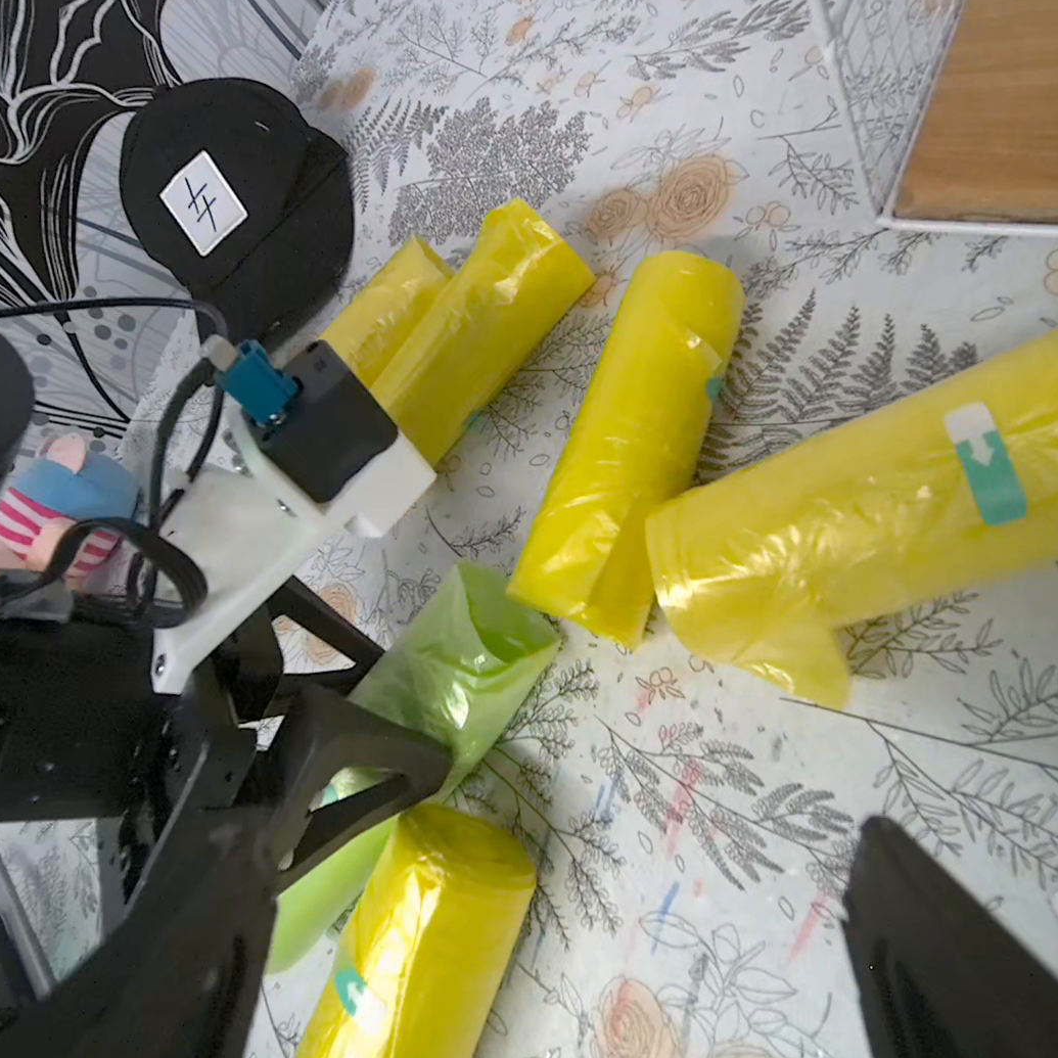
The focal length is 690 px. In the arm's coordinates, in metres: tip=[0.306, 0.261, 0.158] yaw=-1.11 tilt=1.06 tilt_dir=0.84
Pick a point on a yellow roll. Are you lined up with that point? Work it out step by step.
Yellow roll: pixel (1035, 459)
Going straight down, the gripper lands at: (829, 855)
Gap right in the picture ~ 0.073 m
Gap up in the picture ~ 0.079 m
Picture right, in the arm's axes = (cos(yaw), sin(yaw)) = (cos(-1.11), sin(-1.11)) = (0.445, -0.896)
Picture up, in the arm's axes = (-sin(yaw), cos(yaw)) = (0.896, 0.445)
Move = gap right * picture right + gap up * picture up = 0.073 * (0.445, -0.896) + 0.079 * (0.896, 0.445) = (0.103, -0.030) m
Goal = tip + move = (0.306, 0.261) + (0.103, -0.030) = (0.409, 0.231) m
Distance to move = sqrt(0.103**2 + (-0.030)**2) = 0.107 m
Lined up (within 0.02 m)? 0.107 >= 0.02, so no
